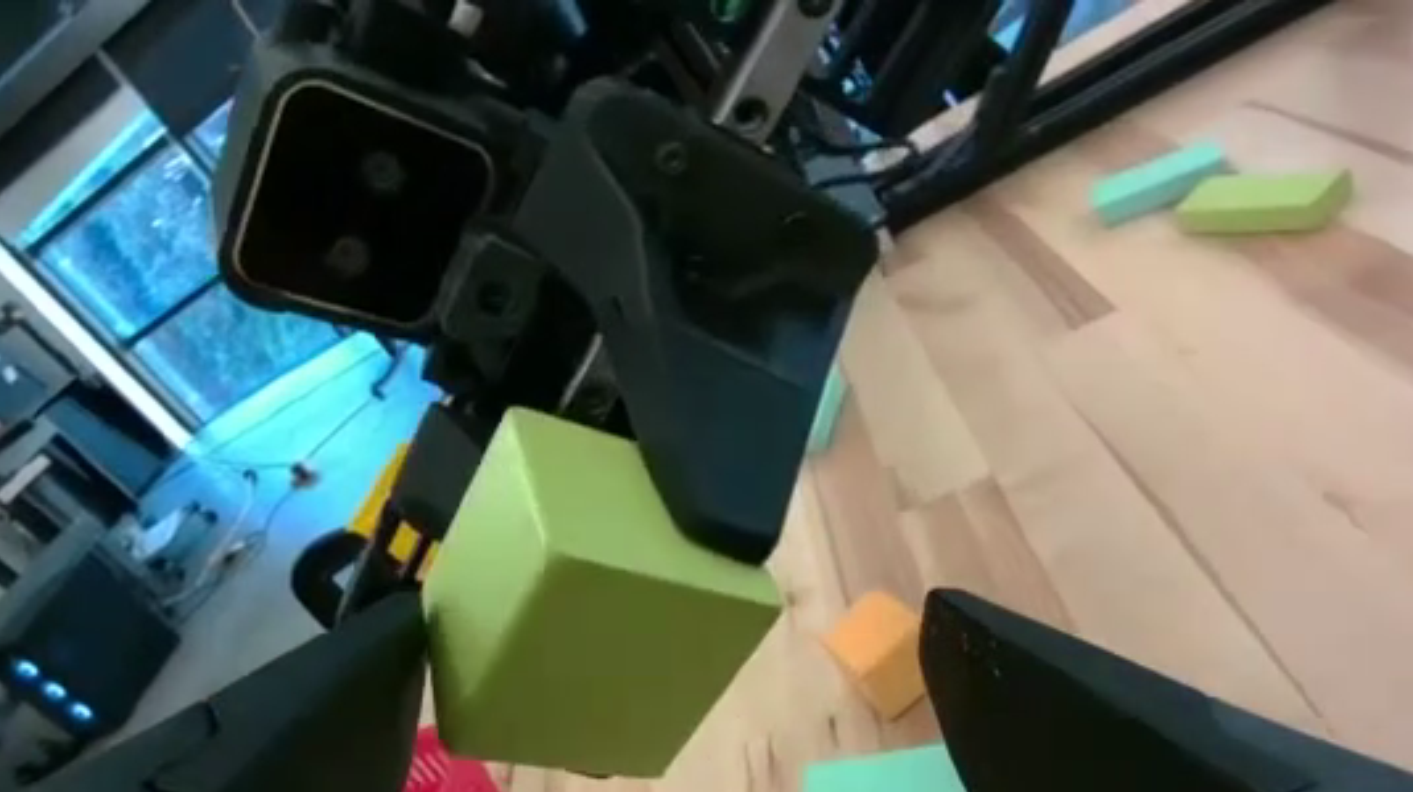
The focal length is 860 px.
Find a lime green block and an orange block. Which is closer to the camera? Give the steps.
Lime green block: at (600, 621), depth ≈ 9.5 cm
Orange block: at (878, 634), depth ≈ 31.3 cm
Comparison: 9.5 < 31.3
Closer to the camera: lime green block
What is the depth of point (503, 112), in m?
0.171
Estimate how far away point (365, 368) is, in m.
4.677
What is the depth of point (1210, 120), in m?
0.500
